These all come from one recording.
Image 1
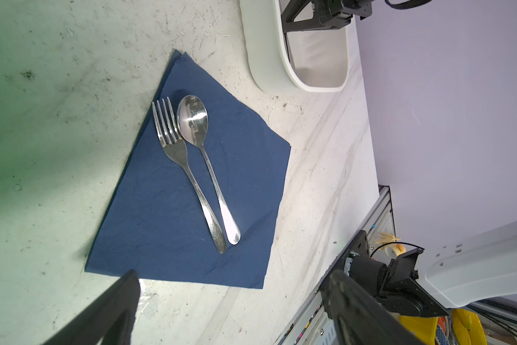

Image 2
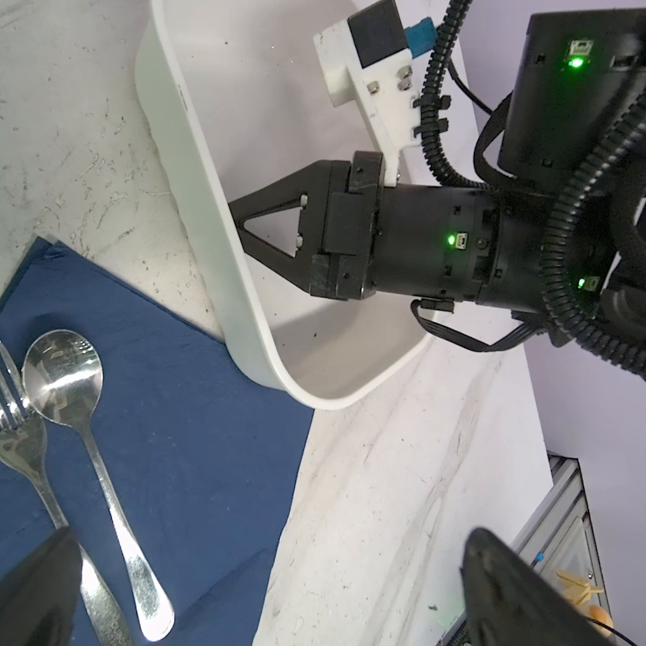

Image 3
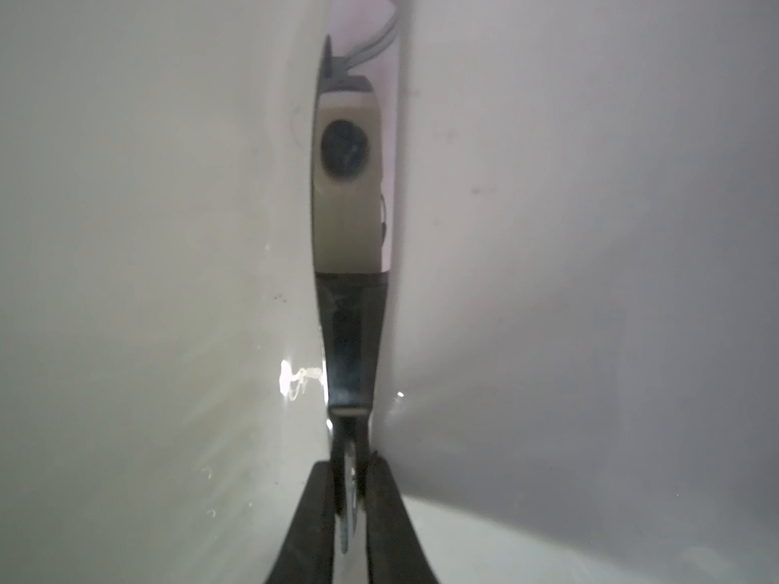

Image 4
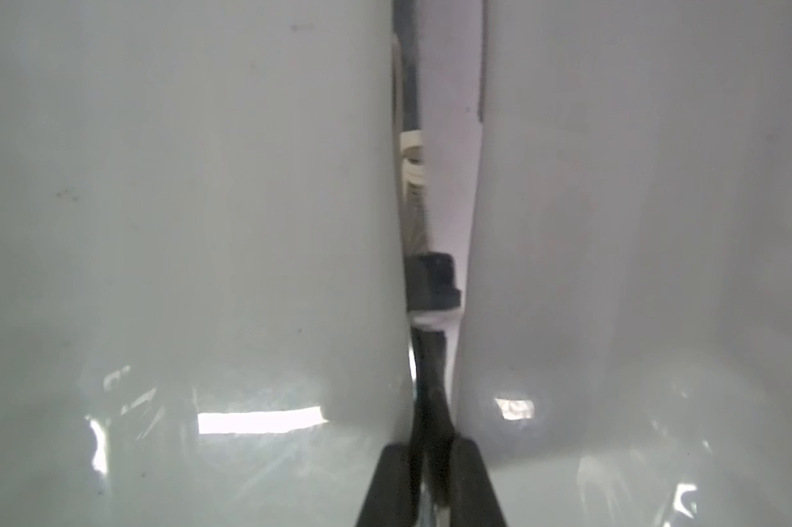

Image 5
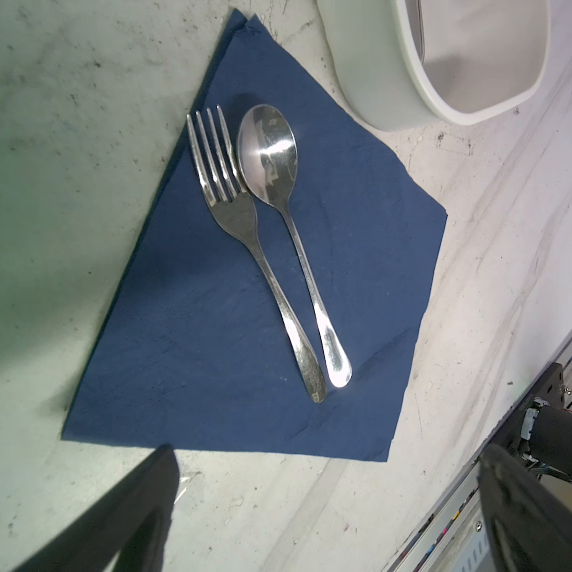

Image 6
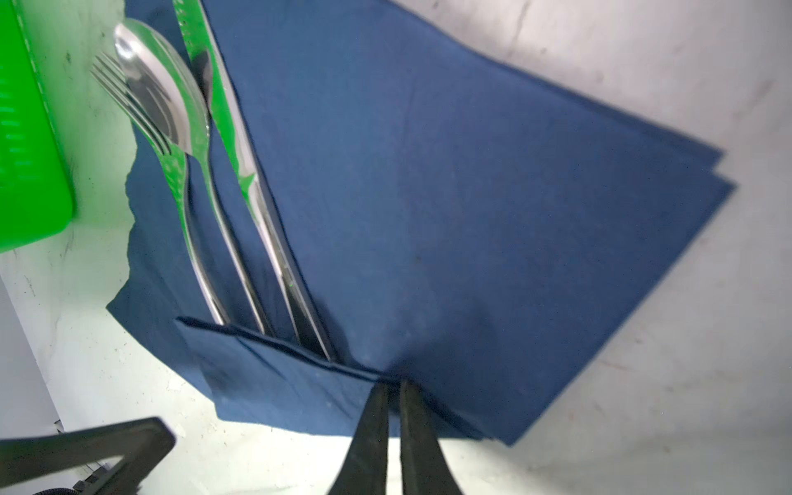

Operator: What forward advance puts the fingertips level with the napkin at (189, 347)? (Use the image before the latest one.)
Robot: Depth-wise, along the approach, the napkin at (189, 347) lies in front of the fingers by 6.9 cm.
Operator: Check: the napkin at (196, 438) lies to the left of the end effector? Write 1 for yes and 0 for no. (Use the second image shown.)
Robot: 1
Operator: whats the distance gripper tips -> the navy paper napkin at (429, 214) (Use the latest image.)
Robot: The separation between the fingertips and the navy paper napkin at (429, 214) measures 6.1 cm.
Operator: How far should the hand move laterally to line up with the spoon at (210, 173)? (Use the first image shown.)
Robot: Relative to the jaws, the side-to-side position of the spoon at (210, 173) is 2.7 cm to the left.
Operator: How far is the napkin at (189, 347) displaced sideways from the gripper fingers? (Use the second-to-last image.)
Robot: Compared with the fingertips, the napkin at (189, 347) sits off to the side by 6.9 cm to the left.
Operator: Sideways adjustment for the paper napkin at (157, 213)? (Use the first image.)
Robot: The lateral offset of the paper napkin at (157, 213) from the gripper fingertips is 7.3 cm to the left.
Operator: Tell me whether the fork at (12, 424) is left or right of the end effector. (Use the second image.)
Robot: To grasp the fork at (12, 424), the jaws have to slide left.
